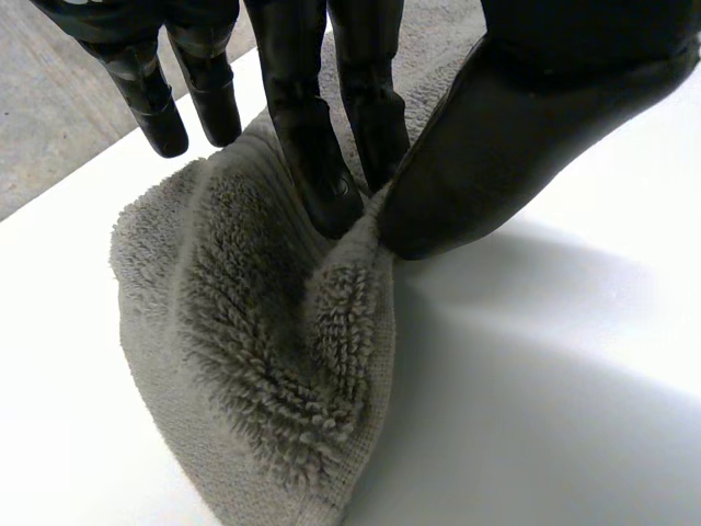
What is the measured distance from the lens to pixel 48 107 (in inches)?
20.33

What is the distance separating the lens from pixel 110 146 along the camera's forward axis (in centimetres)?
56.8

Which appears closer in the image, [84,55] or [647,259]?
[647,259]

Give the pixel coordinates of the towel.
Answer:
(274, 362)

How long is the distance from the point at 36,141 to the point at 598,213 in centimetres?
60.2

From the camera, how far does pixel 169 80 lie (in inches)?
23.52

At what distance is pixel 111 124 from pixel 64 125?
0.176ft

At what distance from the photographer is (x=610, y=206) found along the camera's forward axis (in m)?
0.193

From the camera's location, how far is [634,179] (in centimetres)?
20.1

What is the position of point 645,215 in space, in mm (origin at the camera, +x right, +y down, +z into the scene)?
(127, -22, 184)

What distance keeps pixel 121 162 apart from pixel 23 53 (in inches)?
7.16

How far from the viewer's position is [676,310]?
15.2 cm

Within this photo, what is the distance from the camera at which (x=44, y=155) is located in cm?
52.3

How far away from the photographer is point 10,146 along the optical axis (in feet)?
1.640

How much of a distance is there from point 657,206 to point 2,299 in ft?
1.269

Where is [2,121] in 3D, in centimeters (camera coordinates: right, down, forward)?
(-40.2, -16.8, 49.1)
